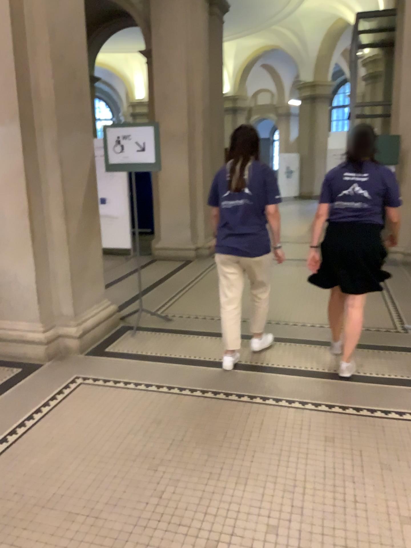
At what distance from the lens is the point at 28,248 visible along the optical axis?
3.52 metres

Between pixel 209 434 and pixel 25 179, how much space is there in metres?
2.25

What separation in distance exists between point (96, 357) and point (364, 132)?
99.8 inches

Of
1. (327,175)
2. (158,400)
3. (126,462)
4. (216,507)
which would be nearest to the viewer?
(216,507)

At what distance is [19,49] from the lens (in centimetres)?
326

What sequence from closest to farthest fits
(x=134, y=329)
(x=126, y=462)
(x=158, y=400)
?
(x=126, y=462), (x=158, y=400), (x=134, y=329)

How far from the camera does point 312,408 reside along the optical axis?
109 inches

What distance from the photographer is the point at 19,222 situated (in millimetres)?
3473

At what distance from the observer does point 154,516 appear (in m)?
1.95

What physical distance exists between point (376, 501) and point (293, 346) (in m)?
1.79

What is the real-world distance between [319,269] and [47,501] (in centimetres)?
217

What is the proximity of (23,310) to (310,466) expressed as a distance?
2.46 meters

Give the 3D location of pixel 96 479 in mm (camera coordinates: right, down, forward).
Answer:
(-513, 1003, 2184)

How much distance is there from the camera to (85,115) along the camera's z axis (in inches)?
151

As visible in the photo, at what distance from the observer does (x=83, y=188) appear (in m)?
3.87

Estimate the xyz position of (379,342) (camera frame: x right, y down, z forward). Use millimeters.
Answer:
(1441, 616, 3809)

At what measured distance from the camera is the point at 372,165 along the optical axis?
303 cm

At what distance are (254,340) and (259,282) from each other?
51 centimetres

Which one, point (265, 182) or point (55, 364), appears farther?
point (55, 364)

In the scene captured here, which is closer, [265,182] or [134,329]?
[265,182]

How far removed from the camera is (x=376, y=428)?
2.56m

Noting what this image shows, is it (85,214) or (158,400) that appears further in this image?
(85,214)

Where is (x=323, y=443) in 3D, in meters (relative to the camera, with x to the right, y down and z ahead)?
(0.63, 0.92, 2.43)
